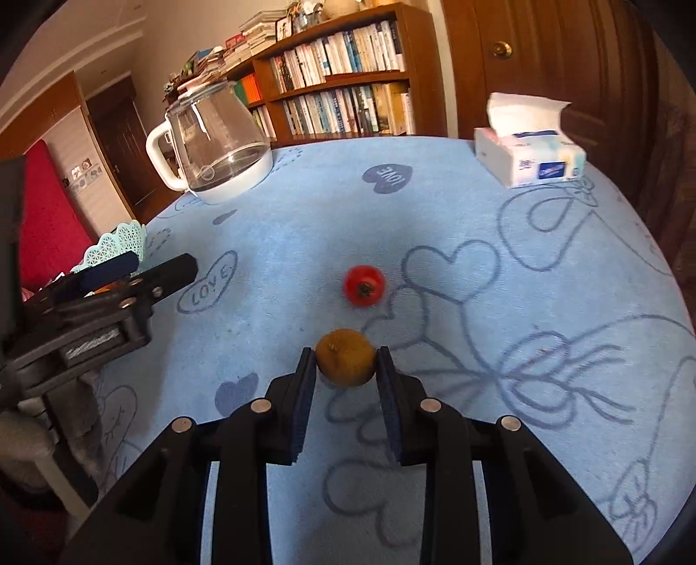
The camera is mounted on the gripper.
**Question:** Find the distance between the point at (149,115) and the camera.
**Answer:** 2933 millimetres

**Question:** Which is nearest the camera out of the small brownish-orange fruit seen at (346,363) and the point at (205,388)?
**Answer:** the small brownish-orange fruit seen at (346,363)

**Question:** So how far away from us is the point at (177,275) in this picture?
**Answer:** 131 millimetres

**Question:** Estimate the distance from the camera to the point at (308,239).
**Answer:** 249 millimetres

